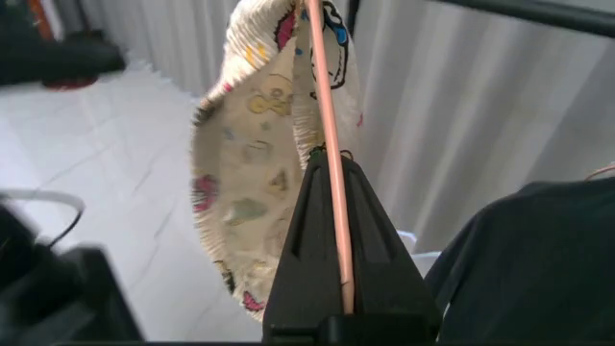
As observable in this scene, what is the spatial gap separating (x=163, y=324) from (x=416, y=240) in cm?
112.5

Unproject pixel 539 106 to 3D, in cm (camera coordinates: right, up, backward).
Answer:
(70.2, 19.8, -91.5)

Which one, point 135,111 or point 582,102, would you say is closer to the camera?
point 582,102

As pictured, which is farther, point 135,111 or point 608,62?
point 135,111

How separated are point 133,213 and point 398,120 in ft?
4.334

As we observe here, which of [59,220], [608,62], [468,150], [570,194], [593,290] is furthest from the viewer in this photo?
[59,220]

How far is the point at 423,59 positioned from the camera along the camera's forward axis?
3.693 ft

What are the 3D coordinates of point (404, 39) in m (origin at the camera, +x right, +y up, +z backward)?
(0.367, 0.493, -1.147)

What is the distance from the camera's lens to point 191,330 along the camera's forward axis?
3.631 feet

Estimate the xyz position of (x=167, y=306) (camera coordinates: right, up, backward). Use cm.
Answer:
(-52.4, -50.9, -116.5)

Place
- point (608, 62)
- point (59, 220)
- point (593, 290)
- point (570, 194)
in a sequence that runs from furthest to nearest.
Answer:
point (59, 220) → point (608, 62) → point (593, 290) → point (570, 194)

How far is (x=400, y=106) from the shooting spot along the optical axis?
128.3cm

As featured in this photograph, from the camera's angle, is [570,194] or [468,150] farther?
[468,150]

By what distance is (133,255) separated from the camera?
1319mm

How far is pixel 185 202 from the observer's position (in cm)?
160.2

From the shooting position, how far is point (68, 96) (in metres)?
2.322

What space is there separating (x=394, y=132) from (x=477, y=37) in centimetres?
49.1

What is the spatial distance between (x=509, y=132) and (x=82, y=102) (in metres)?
2.695

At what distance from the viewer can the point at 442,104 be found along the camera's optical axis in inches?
44.96

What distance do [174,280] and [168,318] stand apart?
0.528 feet

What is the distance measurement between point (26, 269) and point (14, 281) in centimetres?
1.6

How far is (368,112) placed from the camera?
1394 mm

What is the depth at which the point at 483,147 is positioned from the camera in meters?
1.092
